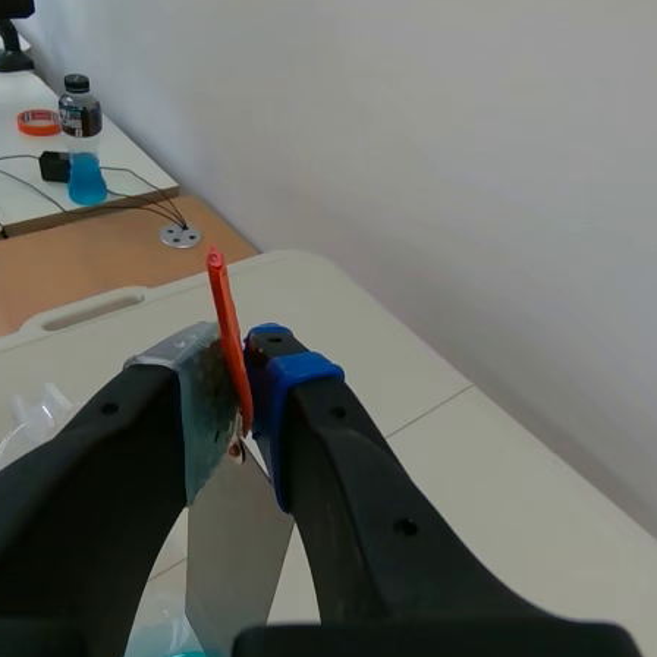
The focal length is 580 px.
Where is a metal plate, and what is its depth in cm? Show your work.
Pixel: (175, 236)
Endpoints: (160, 237), (201, 237)
Apparent size = 201 - 160 = 41 px
Actual size ≈ 7.3 cm
Depth = focal length × actual size / apparent size = 580 × 7.3 / 41 = 103.3 cm
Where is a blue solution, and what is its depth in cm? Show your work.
Pixel: (87, 182)
Endpoints: (87, 153), (87, 204)
Apparent size = 204 - 153 = 51 px
Actual size ≈ 9.2 cm
Depth = focal length × actual size / apparent size = 580 × 9.2 / 51 = 104.6 cm
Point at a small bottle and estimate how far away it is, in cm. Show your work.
Pixel: (79, 109)
Endpoints: (76, 76), (90, 204)
Apparent size = √((90 - 76)² + (204 - 76)²) = 129 px
Actual size ≈ 22.5 cm
Depth = focal length × actual size / apparent size = 580 × 22.5 / 129 = 101.2 cm
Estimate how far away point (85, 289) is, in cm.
90.7
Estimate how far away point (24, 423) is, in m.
0.37
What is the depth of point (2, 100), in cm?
129.8
